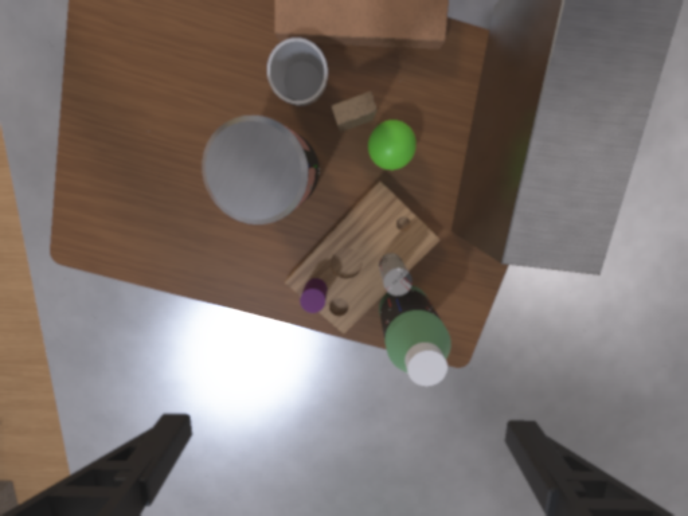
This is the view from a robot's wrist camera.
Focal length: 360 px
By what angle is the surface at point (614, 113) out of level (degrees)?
0 deg
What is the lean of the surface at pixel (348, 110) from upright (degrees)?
89 deg
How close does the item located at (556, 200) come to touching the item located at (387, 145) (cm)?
5 cm
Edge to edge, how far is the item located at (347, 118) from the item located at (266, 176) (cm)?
3 cm
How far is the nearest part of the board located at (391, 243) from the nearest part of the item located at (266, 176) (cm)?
4 cm
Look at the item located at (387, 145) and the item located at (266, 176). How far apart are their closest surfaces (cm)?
5 cm
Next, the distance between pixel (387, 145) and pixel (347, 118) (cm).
4 cm
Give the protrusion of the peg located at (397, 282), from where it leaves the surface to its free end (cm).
6 cm
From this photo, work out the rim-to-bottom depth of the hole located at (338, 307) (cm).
1 cm
